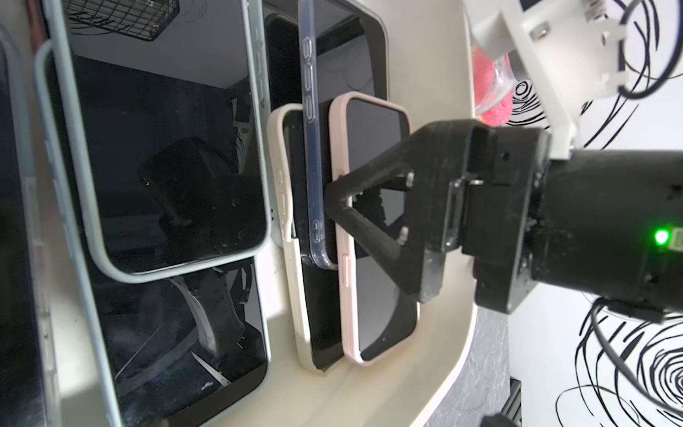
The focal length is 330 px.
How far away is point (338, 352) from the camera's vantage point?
0.206 metres

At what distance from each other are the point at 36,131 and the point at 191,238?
57 mm

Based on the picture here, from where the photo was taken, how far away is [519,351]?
629 mm

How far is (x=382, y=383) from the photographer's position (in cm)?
19.0

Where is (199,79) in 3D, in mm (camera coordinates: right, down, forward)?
(-58, -50, 135)

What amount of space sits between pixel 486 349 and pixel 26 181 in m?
0.546

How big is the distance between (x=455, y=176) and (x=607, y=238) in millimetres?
61

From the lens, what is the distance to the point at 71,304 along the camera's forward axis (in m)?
0.109

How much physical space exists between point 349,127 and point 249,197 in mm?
74

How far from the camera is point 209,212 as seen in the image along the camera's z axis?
13.5cm

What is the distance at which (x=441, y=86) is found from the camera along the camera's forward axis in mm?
256

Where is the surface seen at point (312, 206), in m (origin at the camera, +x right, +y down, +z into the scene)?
(-0.017, -0.003, 0.184)

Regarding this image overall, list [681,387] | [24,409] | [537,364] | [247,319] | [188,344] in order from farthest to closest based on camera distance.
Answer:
[537,364] → [681,387] → [247,319] → [188,344] → [24,409]

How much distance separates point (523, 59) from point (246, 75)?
12.5cm

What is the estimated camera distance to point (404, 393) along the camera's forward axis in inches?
7.16

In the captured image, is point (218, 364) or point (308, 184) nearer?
point (218, 364)

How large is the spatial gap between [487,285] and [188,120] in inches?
5.45

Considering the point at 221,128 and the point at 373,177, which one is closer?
the point at 221,128

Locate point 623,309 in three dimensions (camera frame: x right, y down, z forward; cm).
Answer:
(10.9, 3.5, 13.2)

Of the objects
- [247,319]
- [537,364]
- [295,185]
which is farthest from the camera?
[537,364]

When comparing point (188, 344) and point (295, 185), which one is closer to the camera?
point (188, 344)

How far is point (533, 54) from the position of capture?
0.515ft

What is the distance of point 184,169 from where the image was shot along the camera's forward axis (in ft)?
0.419
